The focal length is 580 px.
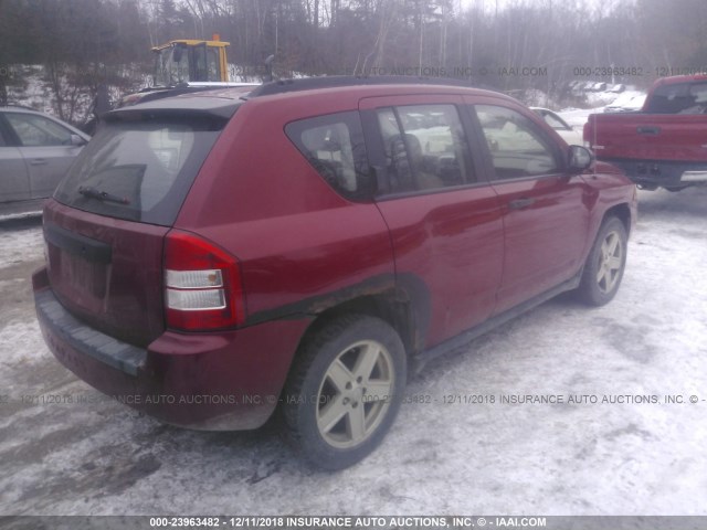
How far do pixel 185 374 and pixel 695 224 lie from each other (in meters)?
7.83

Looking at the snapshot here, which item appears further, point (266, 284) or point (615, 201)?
point (615, 201)

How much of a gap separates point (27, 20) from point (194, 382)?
1960cm

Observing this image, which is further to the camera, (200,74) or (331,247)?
(200,74)

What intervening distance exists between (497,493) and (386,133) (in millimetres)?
1792

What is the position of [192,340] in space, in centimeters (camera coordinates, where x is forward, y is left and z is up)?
(224, 62, -29)

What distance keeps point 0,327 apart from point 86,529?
8.73ft

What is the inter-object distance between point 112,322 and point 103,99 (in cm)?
1236

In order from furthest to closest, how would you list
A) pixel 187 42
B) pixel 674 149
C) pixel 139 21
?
pixel 139 21 > pixel 187 42 > pixel 674 149

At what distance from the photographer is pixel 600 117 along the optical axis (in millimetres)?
8461

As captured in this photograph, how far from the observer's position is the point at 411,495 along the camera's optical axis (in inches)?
103

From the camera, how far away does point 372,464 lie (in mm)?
2859

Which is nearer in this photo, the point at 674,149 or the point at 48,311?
the point at 48,311

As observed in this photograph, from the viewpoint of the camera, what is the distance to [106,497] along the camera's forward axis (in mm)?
2607

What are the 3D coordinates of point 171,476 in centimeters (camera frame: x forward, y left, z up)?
(277, 87, -101)

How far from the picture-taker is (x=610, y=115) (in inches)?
331

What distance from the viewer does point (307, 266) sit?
2.42 m

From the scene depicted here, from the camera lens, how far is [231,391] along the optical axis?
7.58ft

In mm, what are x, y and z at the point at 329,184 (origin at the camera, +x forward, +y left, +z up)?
(2621, 107, 361)

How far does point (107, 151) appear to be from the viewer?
2898 millimetres

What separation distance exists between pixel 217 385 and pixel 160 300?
401 mm

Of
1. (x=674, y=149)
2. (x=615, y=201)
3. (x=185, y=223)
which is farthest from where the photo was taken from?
(x=674, y=149)

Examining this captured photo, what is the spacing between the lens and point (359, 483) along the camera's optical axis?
2725 millimetres
